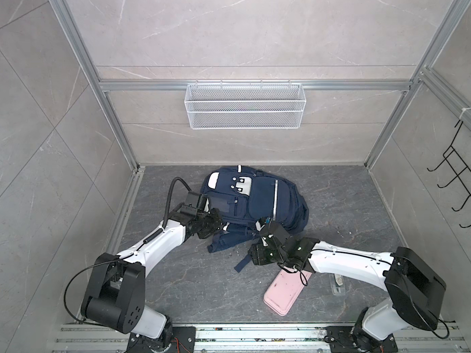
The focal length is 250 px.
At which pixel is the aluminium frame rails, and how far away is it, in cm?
(433, 79), 83.3 cm
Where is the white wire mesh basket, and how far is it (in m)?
(206, 110), 0.956 m
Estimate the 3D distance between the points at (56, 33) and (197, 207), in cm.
69.1
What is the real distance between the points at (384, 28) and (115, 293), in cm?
107.0
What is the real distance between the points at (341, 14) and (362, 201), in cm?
72.6
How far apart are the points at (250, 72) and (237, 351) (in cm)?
94.1
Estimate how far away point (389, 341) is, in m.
0.75
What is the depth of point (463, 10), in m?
0.75
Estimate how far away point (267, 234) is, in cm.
67.2
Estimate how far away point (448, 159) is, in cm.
79.9
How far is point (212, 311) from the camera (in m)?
0.81
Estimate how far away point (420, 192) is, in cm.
93.2
